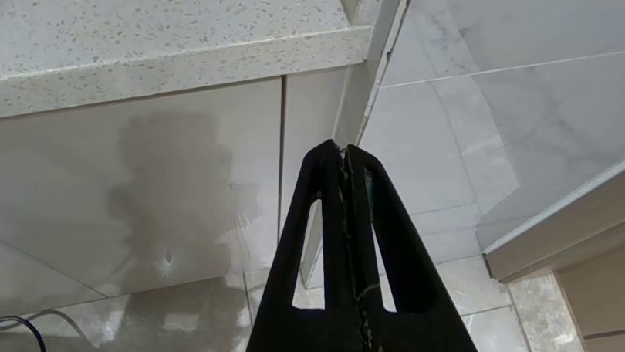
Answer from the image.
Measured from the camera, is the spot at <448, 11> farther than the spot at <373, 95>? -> no
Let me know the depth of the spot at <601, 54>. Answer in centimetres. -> 38.4cm
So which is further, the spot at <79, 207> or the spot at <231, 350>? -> the spot at <231, 350>
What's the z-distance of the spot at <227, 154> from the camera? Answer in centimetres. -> 47.9cm
